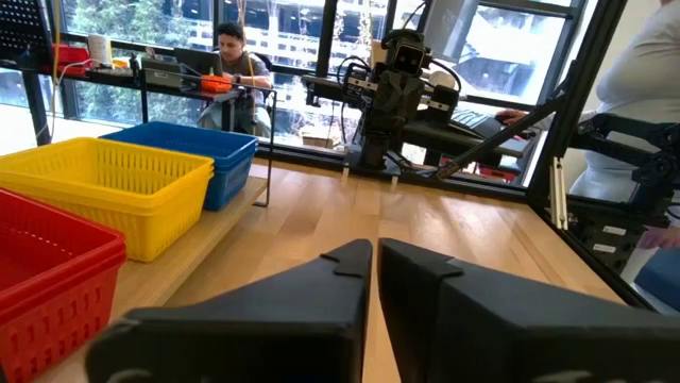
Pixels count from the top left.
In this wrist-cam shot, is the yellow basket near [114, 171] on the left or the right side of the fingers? It's left for the yellow basket near [114, 171].
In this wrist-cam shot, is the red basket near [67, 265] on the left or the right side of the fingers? It's left for the red basket near [67, 265].
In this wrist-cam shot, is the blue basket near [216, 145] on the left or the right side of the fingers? It's left for the blue basket near [216, 145].
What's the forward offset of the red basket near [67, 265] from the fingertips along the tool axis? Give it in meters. Approximately 0.075 m.
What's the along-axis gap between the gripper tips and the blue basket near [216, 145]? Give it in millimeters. 391 mm forward.
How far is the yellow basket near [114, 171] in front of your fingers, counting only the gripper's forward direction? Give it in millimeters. Around 281 mm to go.
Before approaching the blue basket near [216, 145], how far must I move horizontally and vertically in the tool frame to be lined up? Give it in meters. The gripper should go 0.194 m left and 0.047 m down.
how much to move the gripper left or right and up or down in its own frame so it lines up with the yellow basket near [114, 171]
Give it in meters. Go 0.275 m left and 0.054 m down.
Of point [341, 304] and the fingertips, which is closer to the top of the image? The fingertips are nearer the top of the image than point [341, 304].
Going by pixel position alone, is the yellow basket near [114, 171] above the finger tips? Yes.
